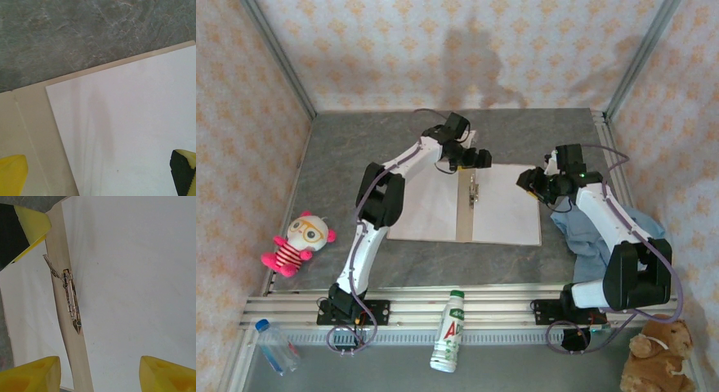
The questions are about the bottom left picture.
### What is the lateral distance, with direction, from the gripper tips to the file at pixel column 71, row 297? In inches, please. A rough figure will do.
Close to 2in left.

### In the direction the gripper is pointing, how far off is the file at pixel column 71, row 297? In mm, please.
190mm from the fingertips.

